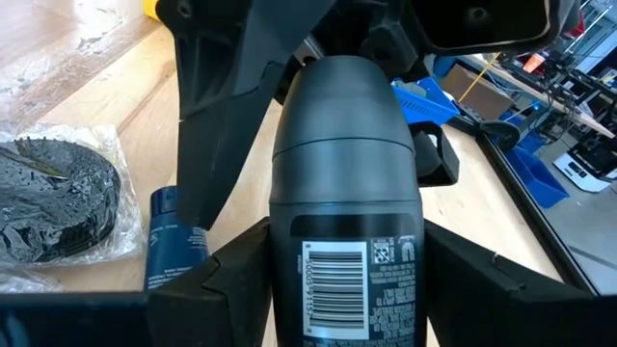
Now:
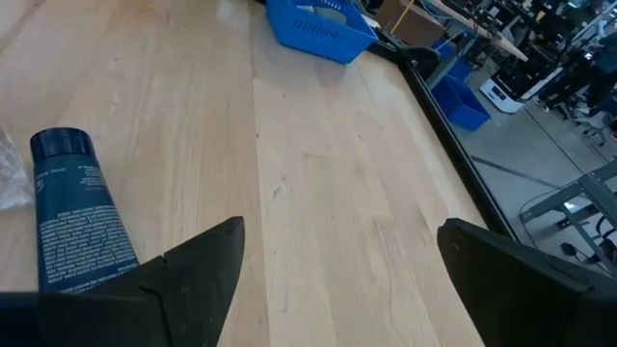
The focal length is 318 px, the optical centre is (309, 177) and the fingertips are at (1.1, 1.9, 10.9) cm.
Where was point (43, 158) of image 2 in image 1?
[159, 213]
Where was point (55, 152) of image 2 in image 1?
[170, 209]
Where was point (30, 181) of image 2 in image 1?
[145, 235]
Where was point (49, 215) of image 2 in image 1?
[157, 270]
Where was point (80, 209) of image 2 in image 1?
[183, 267]
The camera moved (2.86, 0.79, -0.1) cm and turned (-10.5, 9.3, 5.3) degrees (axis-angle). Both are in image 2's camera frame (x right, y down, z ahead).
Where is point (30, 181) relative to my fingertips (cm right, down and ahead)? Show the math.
Match in image 1: (145, 235)
Lens distortion: small
With the camera's turn undone = (145, 235) rotated by (10.5, -9.3, -5.3) degrees = (82, 197)
Disparity in x = 82 - 30 = 52 px
Pixels from centre = 82 - 309 = -227 px
Depth = (focal length * move right - pixels from centre * move ahead) / disparity = (318 * 2.86 - (-227) * (-0.1)) / 52 = (909.48 - 22.7) / 52 = 886.78 / 52 = 17.1 cm
Right of the camera ≈ -15.2 cm
Down from the camera ≈ 0.2 cm
From the fingertips = (right, down, depth) - fingertips = (-15.2, 0.2, 17.1) - (1.1, 1.9, 10.9) = (-16.3, -1.7, 6.2) cm
Between the fingers? no
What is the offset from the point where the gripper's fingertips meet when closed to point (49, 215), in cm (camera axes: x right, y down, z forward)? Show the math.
Match in image 1: (157, 270)
Lens distortion: small
With the camera's turn undone = (157, 270) rotated by (10.5, -9.3, -5.3) degrees = (103, 232)
Disparity in x = 103 - 49 = 54 px
Pixels from centre = 103 - 309 = -206 px
Depth = (focal length * move right - pixels from centre * move ahead) / disparity = (318 * 2.86 - (-206) * (-0.1)) / 54 = (909.48 - 20.6) / 54 = 888.88 / 54 = 16.5 cm
Right of the camera ≈ -13.7 cm
Down from the camera ≈ 2.0 cm
From the fingertips = (right, down, depth) - fingertips = (-13.7, 2.0, 16.5) - (1.1, 1.9, 10.9) = (-14.8, 0.1, 5.6) cm
Between the fingers? no
